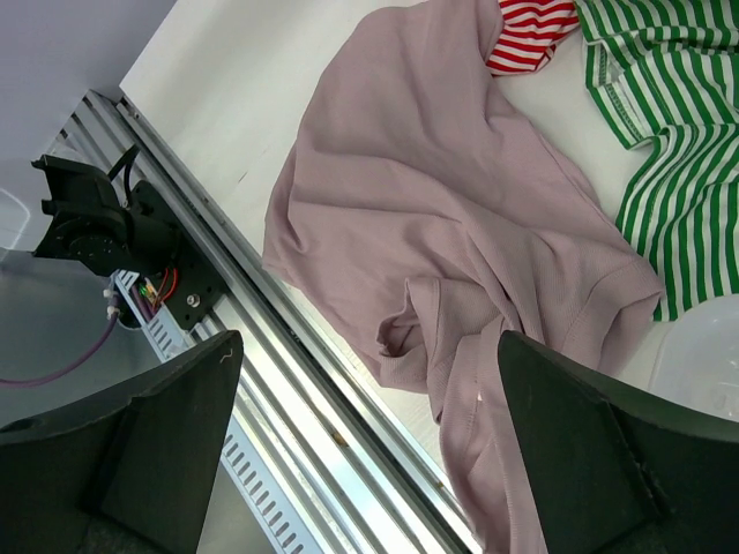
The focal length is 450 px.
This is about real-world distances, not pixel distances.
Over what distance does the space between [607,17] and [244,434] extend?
45.9cm

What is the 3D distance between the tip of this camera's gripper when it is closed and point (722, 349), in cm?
18.9

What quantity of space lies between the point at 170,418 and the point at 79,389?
1.823ft

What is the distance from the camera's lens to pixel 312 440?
1.324 ft

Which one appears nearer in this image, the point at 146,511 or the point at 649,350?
the point at 146,511

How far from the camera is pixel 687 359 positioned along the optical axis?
214 millimetres

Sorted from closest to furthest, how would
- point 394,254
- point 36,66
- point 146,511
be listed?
point 146,511 < point 394,254 < point 36,66

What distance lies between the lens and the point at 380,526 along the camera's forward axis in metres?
0.366

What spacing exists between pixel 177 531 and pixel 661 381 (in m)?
0.216

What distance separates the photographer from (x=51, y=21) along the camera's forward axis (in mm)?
555

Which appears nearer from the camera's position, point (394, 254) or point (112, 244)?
point (394, 254)

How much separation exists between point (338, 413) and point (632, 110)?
33.1cm

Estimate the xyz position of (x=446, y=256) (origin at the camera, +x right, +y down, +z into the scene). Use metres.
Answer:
(0.058, -0.020, 0.364)

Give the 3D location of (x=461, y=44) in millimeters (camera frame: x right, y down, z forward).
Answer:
(78, -213, 402)

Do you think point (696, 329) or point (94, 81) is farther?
point (94, 81)

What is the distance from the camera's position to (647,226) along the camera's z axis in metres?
0.310

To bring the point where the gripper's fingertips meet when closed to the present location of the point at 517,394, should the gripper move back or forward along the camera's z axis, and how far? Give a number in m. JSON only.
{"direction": "back", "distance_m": 0.018}

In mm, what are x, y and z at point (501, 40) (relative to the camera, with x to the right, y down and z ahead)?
(106, -201, 374)

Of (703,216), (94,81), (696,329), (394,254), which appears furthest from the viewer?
(94,81)

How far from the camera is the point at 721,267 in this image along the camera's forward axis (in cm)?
29.4

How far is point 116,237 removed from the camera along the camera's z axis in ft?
1.355

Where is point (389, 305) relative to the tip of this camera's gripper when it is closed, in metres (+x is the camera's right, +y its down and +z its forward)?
(0.015, 0.001, 0.239)

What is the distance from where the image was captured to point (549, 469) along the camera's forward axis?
0.355ft

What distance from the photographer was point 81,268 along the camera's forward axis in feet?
1.903

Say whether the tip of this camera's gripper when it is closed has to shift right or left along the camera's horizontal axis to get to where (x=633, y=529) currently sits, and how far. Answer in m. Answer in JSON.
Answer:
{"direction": "right", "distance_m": 0.045}

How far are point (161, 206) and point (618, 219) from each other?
0.472 metres

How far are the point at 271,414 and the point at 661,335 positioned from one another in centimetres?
32.8
